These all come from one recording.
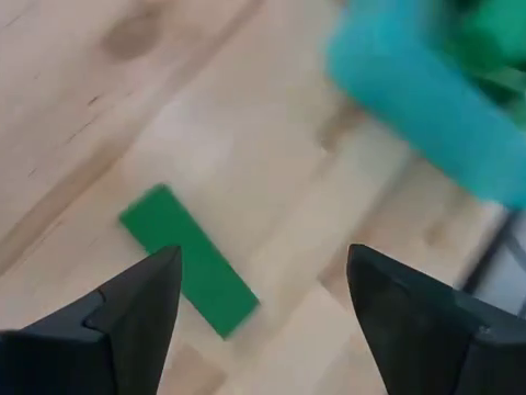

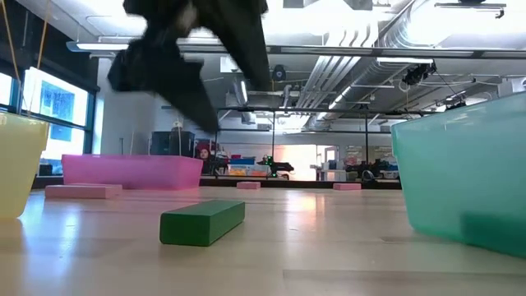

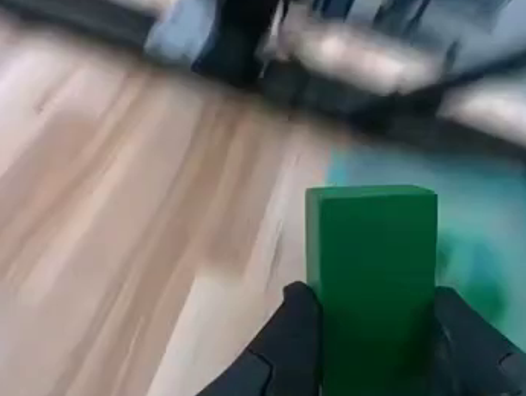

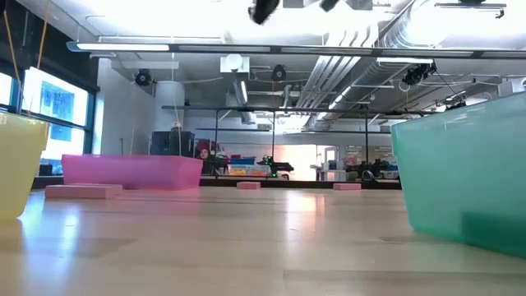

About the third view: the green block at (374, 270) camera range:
9.4 cm.
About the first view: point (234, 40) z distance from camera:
18.0 cm.
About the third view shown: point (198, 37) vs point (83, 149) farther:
Point (198, 37).
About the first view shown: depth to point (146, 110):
16.1 cm.
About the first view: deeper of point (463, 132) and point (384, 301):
Point (463, 132).
